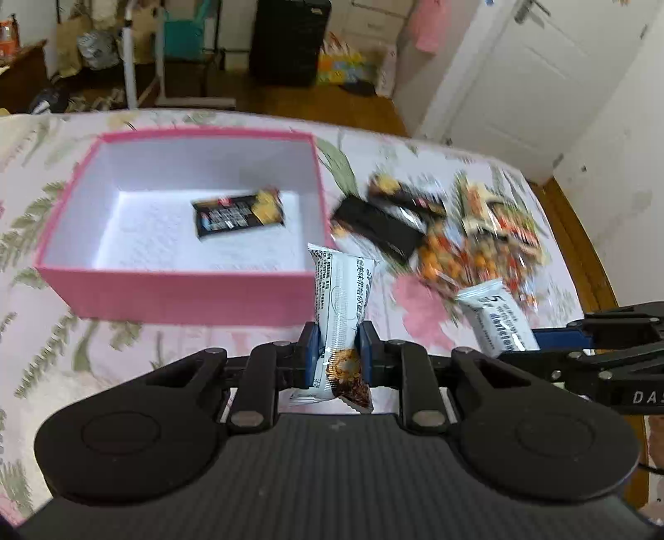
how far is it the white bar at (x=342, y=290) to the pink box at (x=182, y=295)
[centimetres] Approximately 15.9 centimetres
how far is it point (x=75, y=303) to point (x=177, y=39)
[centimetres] Approximately 138.2 centimetres
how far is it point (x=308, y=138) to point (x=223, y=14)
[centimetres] Approximately 147.0 centimetres
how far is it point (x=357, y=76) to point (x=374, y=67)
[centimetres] Approximately 12.4 centimetres
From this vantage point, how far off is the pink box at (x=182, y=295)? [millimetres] Approximately 245 millimetres
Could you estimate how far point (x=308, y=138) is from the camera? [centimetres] Approximately 36.3 centimetres
